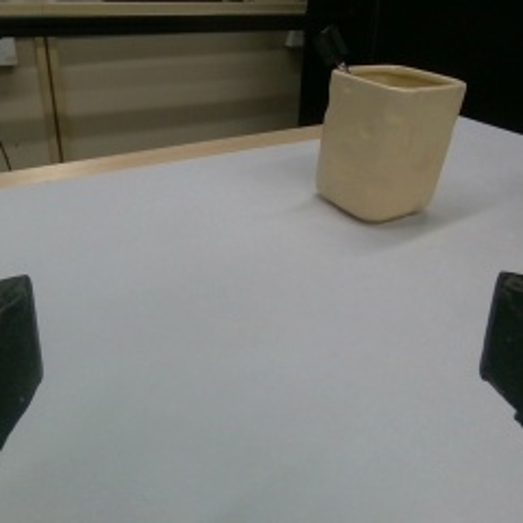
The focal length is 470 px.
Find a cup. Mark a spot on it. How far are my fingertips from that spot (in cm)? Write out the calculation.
Where the fingertips would meet: pixel (254, 293), depth: about 11.4 cm
Cup: pixel (395, 103), depth: about 33.4 cm
Ahead = object depth - fingertip depth = 33.4 - 11.4 = 22.0 cm
Right of the fingertips: about 11.9 cm
Down from the fingertips: about -12.0 cm
Total distance = sqrt(ahead^2 + right^2 + down^2) = sqrt(22.0^2 + 11.9^2 + (-12.0)^2) = 27.7 cm
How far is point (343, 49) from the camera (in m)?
0.369
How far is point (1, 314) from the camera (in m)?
0.078
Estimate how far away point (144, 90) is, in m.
1.576
